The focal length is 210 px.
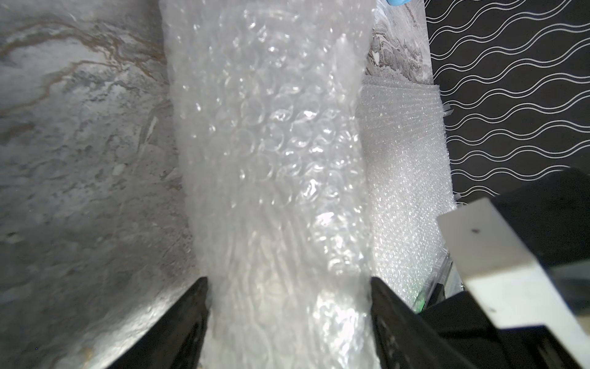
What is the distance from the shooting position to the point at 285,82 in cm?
7.7

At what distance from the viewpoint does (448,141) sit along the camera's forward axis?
536 millimetres

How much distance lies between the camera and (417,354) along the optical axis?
0.062m

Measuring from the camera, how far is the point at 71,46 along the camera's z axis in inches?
3.50

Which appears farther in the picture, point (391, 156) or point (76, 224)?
point (391, 156)

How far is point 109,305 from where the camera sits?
93mm

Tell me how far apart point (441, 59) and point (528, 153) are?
27.3cm

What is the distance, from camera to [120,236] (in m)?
0.097

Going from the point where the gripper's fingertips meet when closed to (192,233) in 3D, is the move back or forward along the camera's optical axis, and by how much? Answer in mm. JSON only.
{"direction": "forward", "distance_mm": 19}

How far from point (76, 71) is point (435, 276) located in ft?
1.774

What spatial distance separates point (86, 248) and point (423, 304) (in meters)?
0.450

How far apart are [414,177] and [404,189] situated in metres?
0.049

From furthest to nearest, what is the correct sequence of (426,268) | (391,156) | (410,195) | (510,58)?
(510,58), (426,268), (410,195), (391,156)

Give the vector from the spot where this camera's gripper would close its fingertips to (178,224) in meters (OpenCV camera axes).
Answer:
(-0.062, -0.026, 0.018)

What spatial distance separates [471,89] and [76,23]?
26.22 inches

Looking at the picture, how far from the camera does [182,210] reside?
11.5cm

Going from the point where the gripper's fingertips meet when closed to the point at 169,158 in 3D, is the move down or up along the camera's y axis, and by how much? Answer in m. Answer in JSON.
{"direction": "up", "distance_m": 0.060}

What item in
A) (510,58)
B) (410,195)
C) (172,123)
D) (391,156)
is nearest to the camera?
(172,123)

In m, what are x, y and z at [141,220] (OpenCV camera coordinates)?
(-0.074, 0.021, 0.103)

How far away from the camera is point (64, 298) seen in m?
0.085

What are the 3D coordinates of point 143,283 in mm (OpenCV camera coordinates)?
(-73, 50, 102)

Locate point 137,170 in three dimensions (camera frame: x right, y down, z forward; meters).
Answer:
(-0.076, -0.003, 0.102)

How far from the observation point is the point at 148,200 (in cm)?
10.5

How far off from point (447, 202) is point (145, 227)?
0.591m

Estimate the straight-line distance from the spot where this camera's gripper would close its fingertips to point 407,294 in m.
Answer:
0.294

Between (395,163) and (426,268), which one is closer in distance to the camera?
(395,163)

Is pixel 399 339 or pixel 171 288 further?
pixel 171 288
